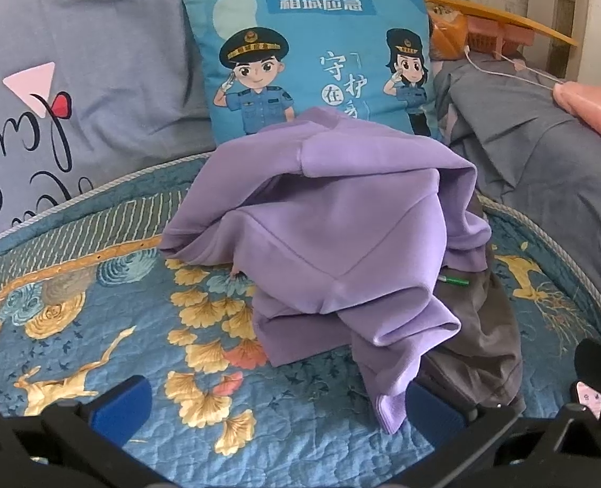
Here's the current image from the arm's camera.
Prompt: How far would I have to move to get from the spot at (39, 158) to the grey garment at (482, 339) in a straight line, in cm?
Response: 72.1 cm.

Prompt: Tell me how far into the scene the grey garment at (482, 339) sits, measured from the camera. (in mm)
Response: 339 mm.

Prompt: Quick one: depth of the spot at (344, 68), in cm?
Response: 56.7 cm.

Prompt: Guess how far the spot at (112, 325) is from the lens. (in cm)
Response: 40.1 cm.

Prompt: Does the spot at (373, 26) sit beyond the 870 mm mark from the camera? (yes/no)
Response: No.

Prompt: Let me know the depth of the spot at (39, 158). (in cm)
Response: 58.5 cm.

